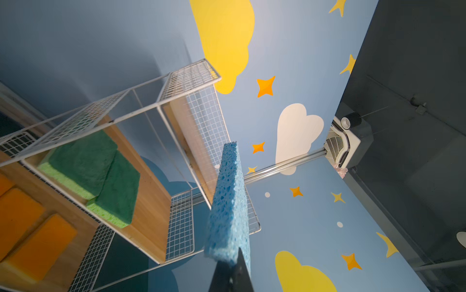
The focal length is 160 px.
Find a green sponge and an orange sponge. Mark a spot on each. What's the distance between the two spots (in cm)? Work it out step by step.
Green sponge: pixel (114, 205), depth ≈ 25.8 cm
Orange sponge: pixel (47, 250), depth ≈ 34.2 cm
Difference in the image plane ≈ 23.1 cm
Depth difference = 34.2 - 25.8 = 8.4 cm
Straight-line distance = sqrt(difference in the image plane^2 + depth difference^2) = sqrt(23.1^2 + 8.4^2) = 24.6 cm
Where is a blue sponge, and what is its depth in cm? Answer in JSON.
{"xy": [227, 223], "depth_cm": 8.1}
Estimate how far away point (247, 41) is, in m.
0.392
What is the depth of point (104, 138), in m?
0.289
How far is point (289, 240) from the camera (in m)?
0.664
